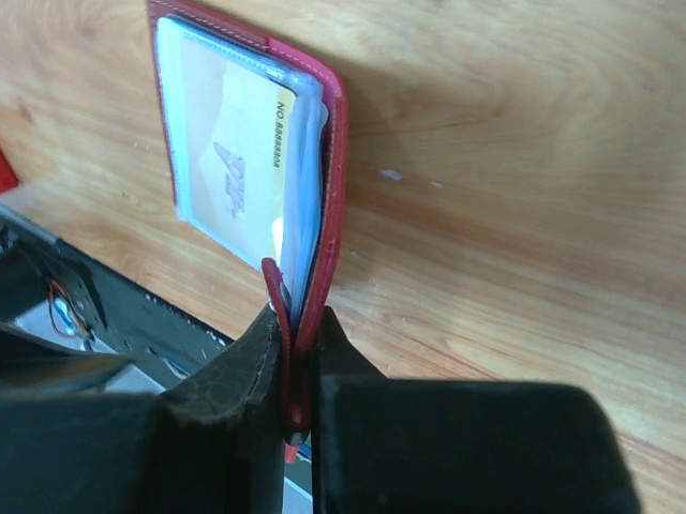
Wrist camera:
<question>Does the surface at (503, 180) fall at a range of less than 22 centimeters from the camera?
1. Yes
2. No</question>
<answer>1</answer>
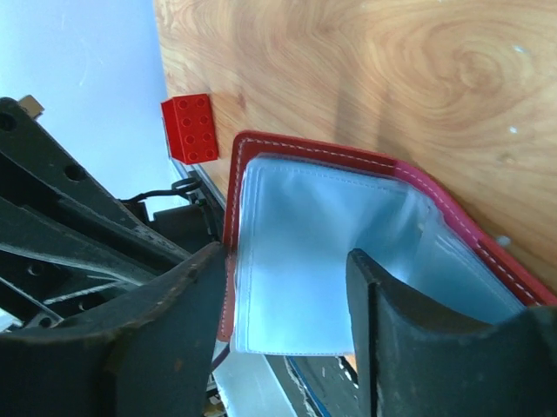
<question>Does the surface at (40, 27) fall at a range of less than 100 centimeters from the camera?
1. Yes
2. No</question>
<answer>1</answer>
